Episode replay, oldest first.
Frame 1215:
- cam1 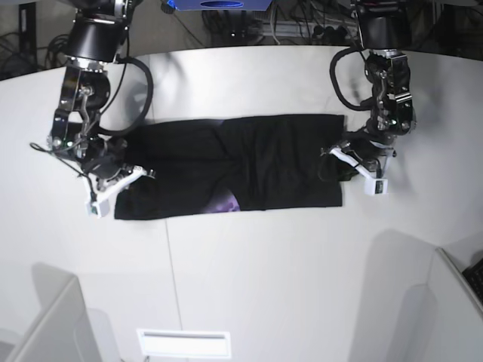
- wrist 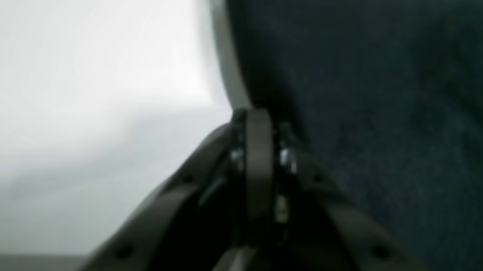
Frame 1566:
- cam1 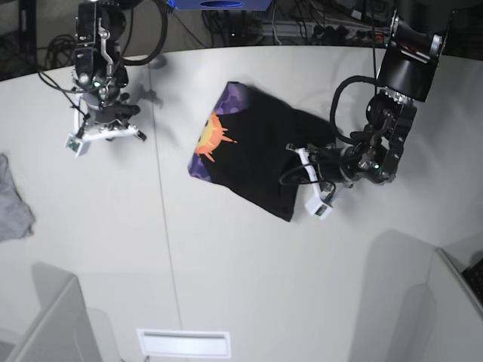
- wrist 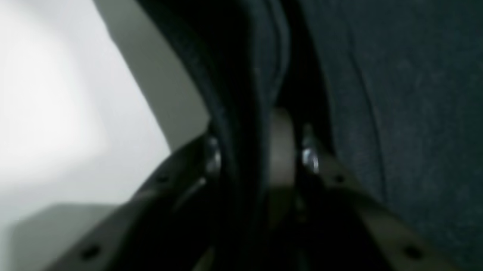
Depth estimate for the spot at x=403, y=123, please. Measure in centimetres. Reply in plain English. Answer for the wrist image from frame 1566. The spot at x=403, y=123 appears at a camera distance of 14 centimetres.
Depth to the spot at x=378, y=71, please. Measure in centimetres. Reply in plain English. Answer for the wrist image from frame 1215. The depth at the spot at x=378, y=71 is 14 centimetres.
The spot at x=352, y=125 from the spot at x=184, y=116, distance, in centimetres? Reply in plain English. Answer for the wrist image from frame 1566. The Euclidean distance from the spot at x=352, y=125 to the spot at x=184, y=116 measures 7 centimetres.
